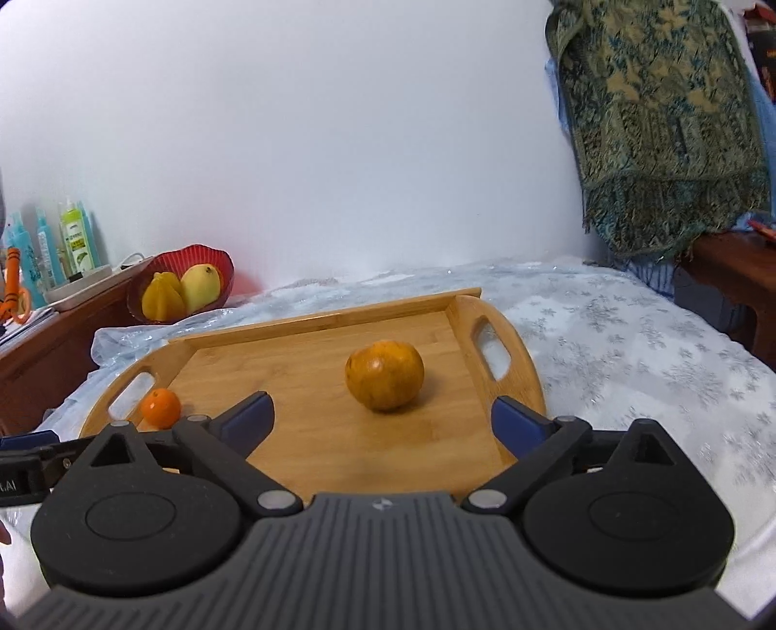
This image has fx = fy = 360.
**Relative to the patterned cloth at (670, 136), is steering to the right a move toward or away from it?**
toward

**If the small bright tangerine at (161, 408) and the larger dull orange at (384, 376) were both pushed leftward across the camera's view, which of the small bright tangerine at (161, 408) or the larger dull orange at (384, 376) would be in the lead?**
the small bright tangerine

**Suppose each object is pasted where the other one was. Is the larger dull orange at (384, 376) now to the right or left of the small bright tangerine at (161, 408)?**
left

